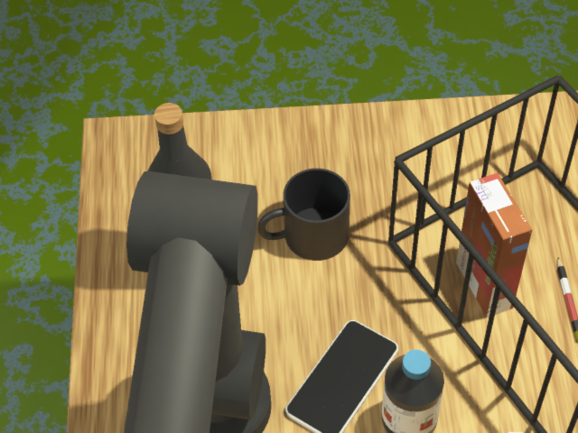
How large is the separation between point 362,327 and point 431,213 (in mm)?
199

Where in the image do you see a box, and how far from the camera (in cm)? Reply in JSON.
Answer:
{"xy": [494, 239], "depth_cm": 140.9}

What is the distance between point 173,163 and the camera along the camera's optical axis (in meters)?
1.378

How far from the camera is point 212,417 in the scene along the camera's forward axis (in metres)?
1.401

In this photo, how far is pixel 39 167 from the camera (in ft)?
9.020

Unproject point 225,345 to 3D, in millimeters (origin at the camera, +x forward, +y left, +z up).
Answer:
(1285, 66, -134)

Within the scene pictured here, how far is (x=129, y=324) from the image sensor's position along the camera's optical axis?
153.1cm

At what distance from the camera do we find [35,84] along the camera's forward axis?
2890 mm

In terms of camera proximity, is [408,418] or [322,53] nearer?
[408,418]

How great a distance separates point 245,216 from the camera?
113.6 centimetres

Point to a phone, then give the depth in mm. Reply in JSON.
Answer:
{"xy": [341, 379], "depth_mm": 1471}

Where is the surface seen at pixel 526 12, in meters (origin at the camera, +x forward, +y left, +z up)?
(2.987, -0.574, 0.495)

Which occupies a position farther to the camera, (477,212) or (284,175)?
(284,175)

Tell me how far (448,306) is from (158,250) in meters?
0.518

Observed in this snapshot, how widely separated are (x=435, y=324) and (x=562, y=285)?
6.63 inches

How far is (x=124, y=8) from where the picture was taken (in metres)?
3.025

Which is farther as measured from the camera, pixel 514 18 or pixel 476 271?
pixel 514 18

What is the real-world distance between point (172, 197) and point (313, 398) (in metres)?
0.420

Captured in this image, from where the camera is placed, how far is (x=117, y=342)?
1.517 meters
